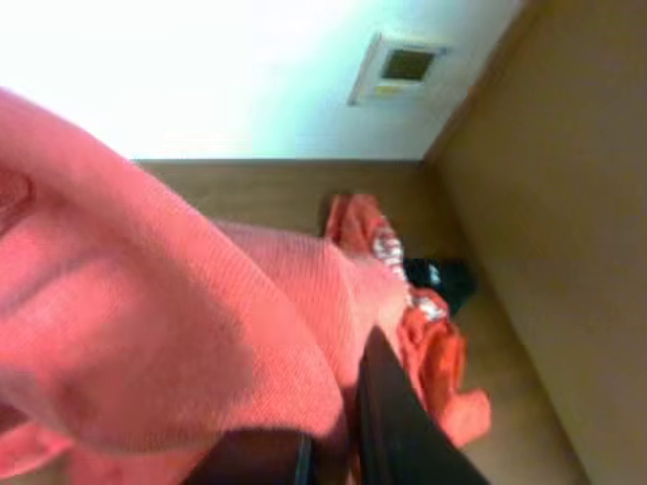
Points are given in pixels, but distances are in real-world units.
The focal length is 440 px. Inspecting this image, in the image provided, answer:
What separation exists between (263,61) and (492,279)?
0.52 metres

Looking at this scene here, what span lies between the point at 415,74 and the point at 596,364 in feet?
1.67

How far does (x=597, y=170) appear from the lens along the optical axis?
1.881 ft

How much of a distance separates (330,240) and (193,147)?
26.2 cm

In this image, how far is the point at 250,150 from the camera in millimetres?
729

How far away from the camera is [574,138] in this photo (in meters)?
0.60

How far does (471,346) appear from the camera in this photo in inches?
27.03

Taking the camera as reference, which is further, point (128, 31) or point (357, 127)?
point (357, 127)

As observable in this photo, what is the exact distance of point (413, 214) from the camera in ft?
2.70

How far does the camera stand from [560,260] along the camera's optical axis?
0.64 meters

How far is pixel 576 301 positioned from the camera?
625 millimetres

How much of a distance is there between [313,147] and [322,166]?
80mm

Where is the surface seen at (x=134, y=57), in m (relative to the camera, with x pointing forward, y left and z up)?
(0.545, 0.235, 0.230)

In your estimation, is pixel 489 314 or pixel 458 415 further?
pixel 489 314

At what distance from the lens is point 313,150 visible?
0.77m

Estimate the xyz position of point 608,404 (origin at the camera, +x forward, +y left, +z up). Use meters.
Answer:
(0.598, -0.399, -0.227)

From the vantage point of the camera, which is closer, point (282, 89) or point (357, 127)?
point (282, 89)
